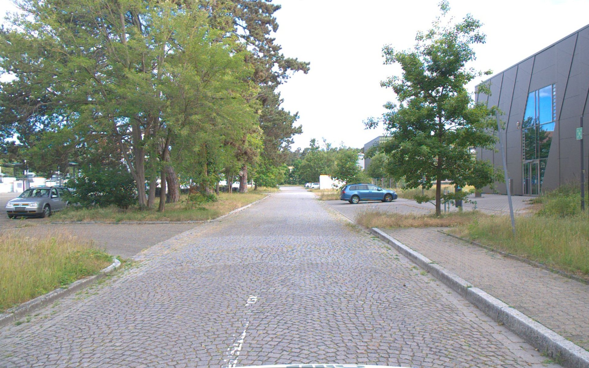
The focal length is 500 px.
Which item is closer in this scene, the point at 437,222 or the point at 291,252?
the point at 291,252

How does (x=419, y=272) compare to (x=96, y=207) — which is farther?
(x=96, y=207)

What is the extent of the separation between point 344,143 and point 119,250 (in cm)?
3954

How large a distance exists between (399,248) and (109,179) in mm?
15456

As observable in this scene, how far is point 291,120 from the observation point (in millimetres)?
55654

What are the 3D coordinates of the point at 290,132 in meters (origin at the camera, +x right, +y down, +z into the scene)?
(-0.98, -5.43, 58.58)

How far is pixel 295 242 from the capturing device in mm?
13028

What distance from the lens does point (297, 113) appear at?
197 ft

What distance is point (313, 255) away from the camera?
10639 mm

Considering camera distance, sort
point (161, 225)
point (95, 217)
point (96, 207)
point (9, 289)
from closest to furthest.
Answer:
point (9, 289)
point (161, 225)
point (95, 217)
point (96, 207)

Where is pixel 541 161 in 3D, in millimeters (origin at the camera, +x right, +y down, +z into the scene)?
(17414, -1362, 35660)

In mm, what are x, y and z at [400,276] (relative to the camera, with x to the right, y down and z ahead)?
(1759, 1573, 8594)

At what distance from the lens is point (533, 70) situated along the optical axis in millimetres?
36201

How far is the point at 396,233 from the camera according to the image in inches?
562

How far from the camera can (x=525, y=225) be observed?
10.5 meters

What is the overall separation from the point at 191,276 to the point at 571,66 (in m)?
30.9

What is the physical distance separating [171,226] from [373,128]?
851cm

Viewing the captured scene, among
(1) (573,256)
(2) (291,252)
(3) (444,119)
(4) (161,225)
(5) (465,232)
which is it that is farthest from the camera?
(4) (161,225)

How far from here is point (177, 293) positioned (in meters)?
7.25

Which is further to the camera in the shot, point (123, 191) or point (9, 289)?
point (123, 191)

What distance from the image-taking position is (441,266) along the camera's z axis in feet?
28.9

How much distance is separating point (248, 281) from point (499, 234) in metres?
6.40

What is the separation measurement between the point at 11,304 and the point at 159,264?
3617mm
